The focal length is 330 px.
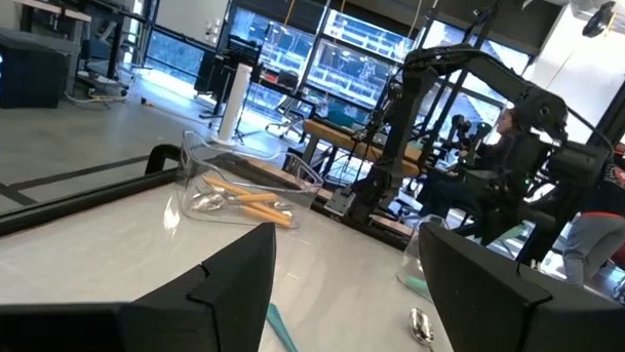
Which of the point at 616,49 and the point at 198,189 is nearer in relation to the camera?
the point at 198,189

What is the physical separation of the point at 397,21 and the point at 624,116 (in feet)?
13.119

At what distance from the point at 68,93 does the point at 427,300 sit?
3733mm

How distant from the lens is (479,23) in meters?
2.245

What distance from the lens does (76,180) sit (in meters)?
2.030

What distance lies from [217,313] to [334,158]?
8.843 feet

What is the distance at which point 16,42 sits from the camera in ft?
8.326

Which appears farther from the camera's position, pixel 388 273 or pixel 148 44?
pixel 148 44

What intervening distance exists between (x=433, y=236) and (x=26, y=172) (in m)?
2.478

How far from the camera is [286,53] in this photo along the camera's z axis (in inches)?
173.93

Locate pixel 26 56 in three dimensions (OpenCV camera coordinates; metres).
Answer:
(-2.169, -0.902, 2.538)

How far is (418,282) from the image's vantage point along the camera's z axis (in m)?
0.595

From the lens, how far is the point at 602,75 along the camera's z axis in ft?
11.435

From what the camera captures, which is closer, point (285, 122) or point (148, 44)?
point (285, 122)

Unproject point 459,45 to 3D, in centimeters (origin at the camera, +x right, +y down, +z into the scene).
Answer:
(28.4, -25.2, 63.6)

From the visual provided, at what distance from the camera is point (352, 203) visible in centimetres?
77.4

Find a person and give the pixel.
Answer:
(591, 218)

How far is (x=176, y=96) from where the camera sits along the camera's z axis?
4468 mm
